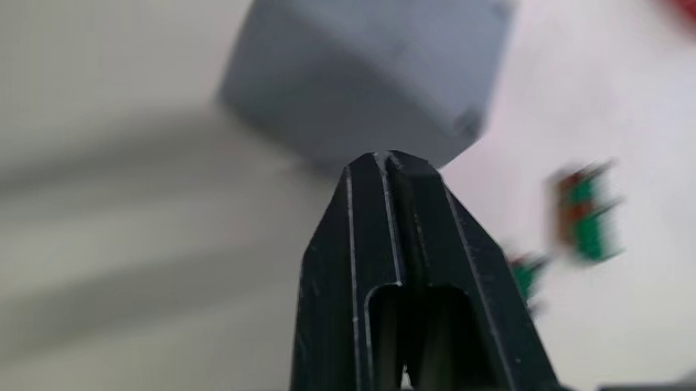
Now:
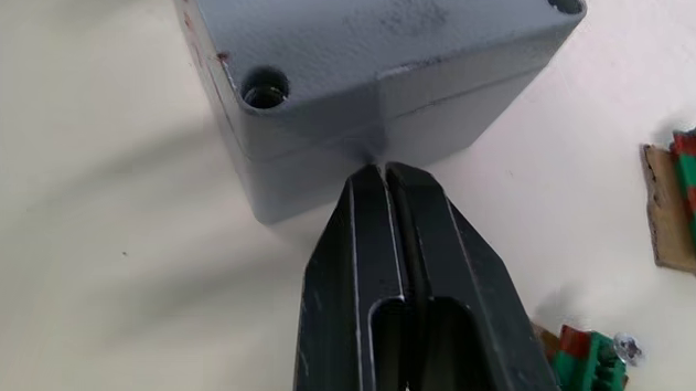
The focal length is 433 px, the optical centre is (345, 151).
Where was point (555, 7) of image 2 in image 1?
moved
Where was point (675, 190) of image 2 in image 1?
[562, 206]
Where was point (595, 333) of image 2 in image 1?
[519, 266]
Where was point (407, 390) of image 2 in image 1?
on the gripper
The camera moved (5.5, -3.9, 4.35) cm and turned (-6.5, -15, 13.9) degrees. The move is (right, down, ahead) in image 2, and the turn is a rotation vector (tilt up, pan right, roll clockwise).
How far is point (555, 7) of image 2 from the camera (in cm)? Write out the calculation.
In image 1: it moved, so can't triangulate
Estimated depth ≈ 7.7 cm
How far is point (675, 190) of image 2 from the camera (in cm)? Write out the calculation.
In image 1: (562, 206)
Lens distortion: small
With the camera's turn undone = (562, 206) rotated by (6.5, 15, -13.9) degrees = (731, 83)
Parallax in y = 83 - 190 = -107 px
Pixels from centre = 83 - 151 = -68 px
Depth = (focal length · move down - pixels from centre · move ahead) / parallax = (433 · (-3.9) - (-68) · 4.35) / (-107) = (-1688.7 - (-295.8)) / (-107) = -1392.9 / (-107) = 13.0 cm
